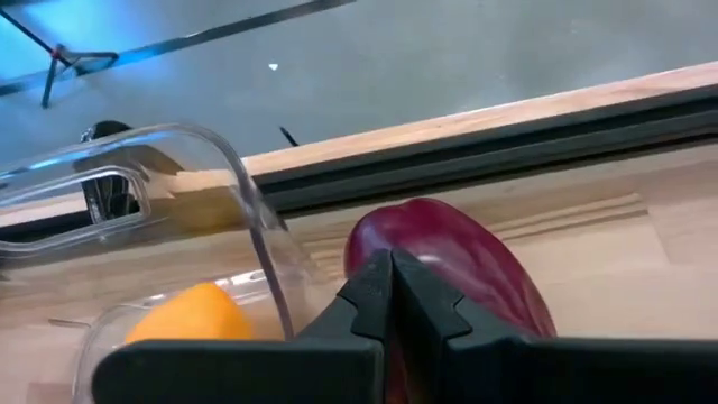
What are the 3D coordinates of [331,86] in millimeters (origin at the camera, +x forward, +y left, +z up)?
(1230, 102, 400)

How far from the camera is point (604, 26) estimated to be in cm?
109.5

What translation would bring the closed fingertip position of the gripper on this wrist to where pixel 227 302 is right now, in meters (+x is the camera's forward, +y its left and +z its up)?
(0.039, 0.065, -0.021)

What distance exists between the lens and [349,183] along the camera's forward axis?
18.8 centimetres

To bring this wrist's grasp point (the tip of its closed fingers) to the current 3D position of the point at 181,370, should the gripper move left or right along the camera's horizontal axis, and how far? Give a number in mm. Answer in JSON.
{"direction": "left", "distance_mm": 28}

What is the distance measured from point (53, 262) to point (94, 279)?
0.118ft

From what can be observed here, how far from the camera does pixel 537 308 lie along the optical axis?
0.114 m

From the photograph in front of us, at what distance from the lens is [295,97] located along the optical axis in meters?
1.246

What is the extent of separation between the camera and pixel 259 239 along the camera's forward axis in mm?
190

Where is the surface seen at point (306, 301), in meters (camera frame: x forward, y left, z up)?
(0.174, 0.026, -0.046)

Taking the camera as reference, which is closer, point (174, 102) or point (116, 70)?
point (174, 102)

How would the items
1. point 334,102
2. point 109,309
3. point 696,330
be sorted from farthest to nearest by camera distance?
point 334,102 > point 109,309 > point 696,330

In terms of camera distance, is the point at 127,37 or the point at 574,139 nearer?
the point at 574,139

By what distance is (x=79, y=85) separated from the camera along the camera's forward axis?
1.654 meters

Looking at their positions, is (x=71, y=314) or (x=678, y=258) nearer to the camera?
(x=678, y=258)

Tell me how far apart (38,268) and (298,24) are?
4.545 feet

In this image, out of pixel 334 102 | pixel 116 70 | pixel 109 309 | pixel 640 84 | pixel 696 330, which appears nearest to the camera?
pixel 696 330

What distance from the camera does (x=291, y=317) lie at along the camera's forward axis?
168 millimetres

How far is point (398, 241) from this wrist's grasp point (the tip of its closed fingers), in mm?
13

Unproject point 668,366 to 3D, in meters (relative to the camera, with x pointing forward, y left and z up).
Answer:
(0.035, -0.030, -0.016)

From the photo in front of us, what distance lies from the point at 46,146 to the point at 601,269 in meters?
2.048

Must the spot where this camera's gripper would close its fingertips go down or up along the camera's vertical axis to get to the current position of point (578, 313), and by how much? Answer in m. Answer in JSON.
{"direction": "down", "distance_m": 0.027}

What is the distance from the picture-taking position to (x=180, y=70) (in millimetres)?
1544

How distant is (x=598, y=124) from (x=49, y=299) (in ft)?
1.017

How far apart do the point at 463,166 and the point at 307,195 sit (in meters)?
0.082

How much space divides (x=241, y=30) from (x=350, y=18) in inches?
19.91

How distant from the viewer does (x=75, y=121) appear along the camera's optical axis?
61.64 inches
